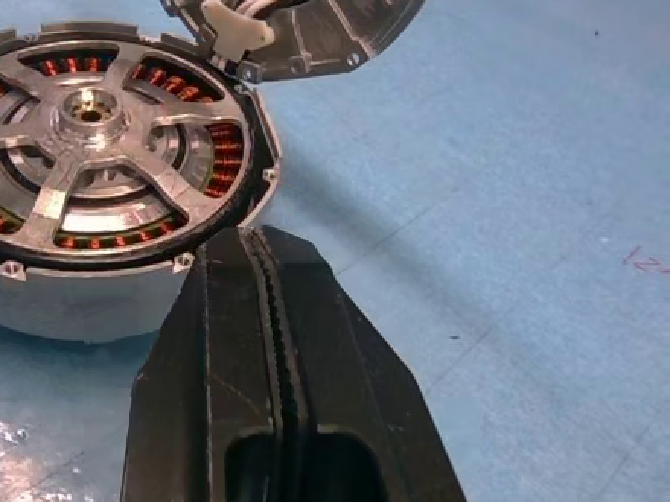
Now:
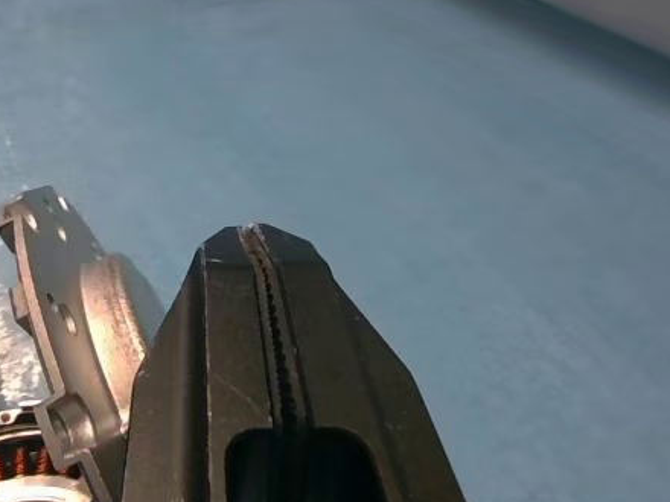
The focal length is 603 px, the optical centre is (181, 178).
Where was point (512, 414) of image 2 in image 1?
[407, 41]
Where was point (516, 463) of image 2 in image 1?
[415, 67]
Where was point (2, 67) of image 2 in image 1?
out of view
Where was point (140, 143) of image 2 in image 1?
out of view
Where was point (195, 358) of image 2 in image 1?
on the gripper
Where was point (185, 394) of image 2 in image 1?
on the gripper
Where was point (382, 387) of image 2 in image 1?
on the gripper
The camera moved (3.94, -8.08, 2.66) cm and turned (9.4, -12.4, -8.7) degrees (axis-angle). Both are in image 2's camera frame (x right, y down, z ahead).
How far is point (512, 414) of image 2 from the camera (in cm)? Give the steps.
Same point in image 1: (407, 41)
Lens distortion: small
Without the rotation = (407, 41) rotated by (-9.4, 12.4, 8.7) degrees = (578, 182)
Disparity in y = 182 - 414 = -232 px
Pixels from centre = 182 - 178 = 4 px
Depth = (focal length * move down - pixels from centre * move ahead) / disparity = (603 * (-8.08) - 4 * 2.66) / (-232) = (-4872.24 - 10.64) / (-232) = -4882.88 / (-232) = 21.0 cm
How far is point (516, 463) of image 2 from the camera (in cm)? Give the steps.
Same point in image 1: (415, 67)
Lens distortion: small
Without the rotation = (415, 67) rotated by (-9.4, 12.4, 8.7) degrees = (586, 211)
Disparity in y = 211 - 463 = -252 px
Pixels from centre = 211 - 178 = 33 px
Depth = (focal length * move down - pixels from centre * move ahead) / disparity = (603 * (-8.08) - 33 * 2.66) / (-252) = (-4872.24 - 87.78) / (-252) = -4960.02 / (-252) = 19.7 cm
